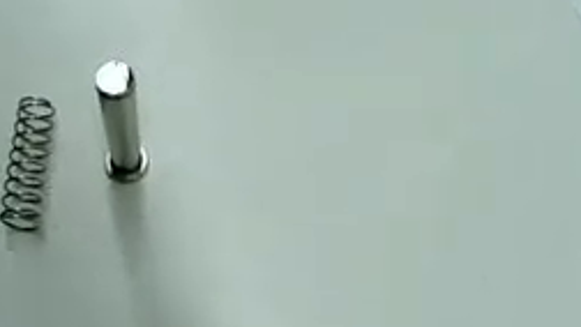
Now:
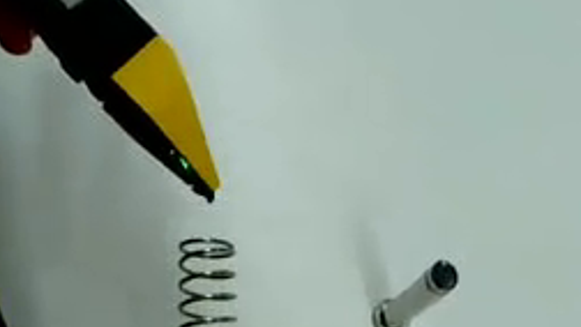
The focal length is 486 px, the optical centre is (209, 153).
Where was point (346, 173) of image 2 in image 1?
[93, 22]
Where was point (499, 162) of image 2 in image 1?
[280, 1]
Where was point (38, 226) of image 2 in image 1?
out of view
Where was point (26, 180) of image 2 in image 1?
out of view
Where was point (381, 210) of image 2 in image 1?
[127, 53]
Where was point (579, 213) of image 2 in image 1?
[391, 51]
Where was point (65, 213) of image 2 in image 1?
out of view
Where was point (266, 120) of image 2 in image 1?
out of view
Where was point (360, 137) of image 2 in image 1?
out of view
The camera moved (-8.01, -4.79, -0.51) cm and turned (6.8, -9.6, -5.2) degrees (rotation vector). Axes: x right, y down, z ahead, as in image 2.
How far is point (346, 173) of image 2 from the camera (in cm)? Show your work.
Same point in image 1: (93, 22)
Lens distortion: too large to triangulate
Estimated depth ≈ 23.4 cm
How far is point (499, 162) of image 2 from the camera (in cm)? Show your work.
Same point in image 1: (280, 1)
Lens distortion: too large to triangulate
Estimated depth ≈ 23.5 cm
